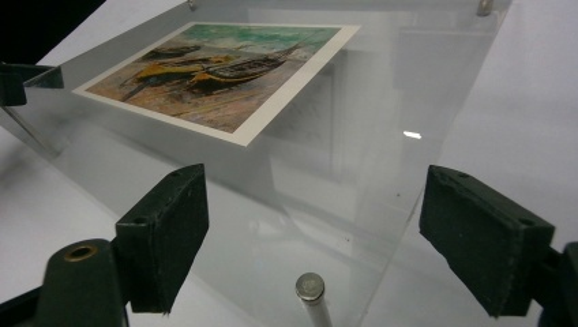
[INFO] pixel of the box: Box not visible.
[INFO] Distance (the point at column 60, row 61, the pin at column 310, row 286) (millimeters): 520
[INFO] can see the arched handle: No.
